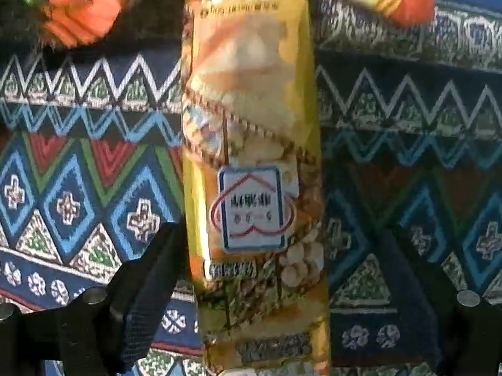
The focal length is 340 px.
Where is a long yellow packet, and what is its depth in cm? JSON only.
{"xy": [251, 125], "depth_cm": 9.0}
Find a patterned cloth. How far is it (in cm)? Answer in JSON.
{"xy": [17, 172], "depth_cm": 10.4}
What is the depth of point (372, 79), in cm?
10.5
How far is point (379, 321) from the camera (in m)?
0.099
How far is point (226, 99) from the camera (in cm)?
9.0
